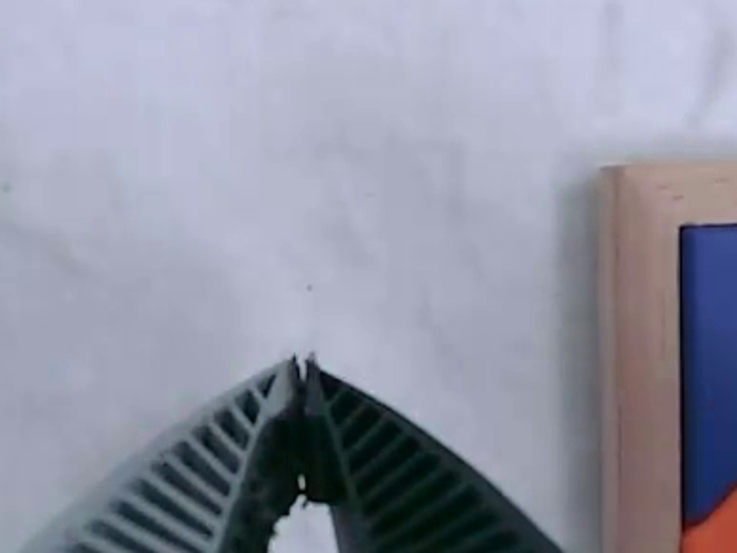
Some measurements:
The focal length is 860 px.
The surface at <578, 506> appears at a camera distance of 14.7 centimeters.
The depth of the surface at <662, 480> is 14.0 centimeters.
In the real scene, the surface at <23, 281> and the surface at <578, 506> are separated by 9.7 centimeters, point to point.
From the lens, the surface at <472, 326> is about 14.0 centimeters away.
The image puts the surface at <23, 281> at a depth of 13.5 centimeters.
